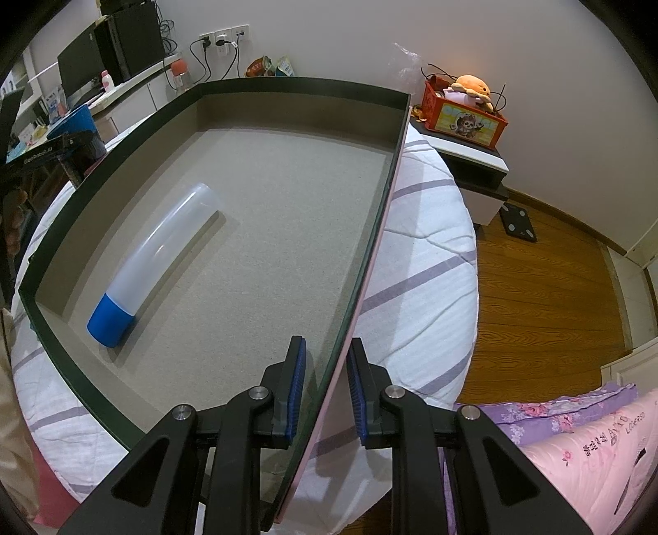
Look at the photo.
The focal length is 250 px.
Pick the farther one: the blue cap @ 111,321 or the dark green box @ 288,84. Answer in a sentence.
Checking the blue cap @ 111,321 against the dark green box @ 288,84, the farther from the camera turns out to be the dark green box.
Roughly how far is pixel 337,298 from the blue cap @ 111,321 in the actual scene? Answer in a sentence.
The straight-line distance between pixel 337,298 and the blue cap @ 111,321 is 14.2 cm.
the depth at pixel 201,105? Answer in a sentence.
Judging by eye, pixel 201,105 is 21.7 cm from the camera.
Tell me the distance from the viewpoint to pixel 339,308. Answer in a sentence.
Along the camera's viewing axis, pixel 339,308 is 14.1 cm out.
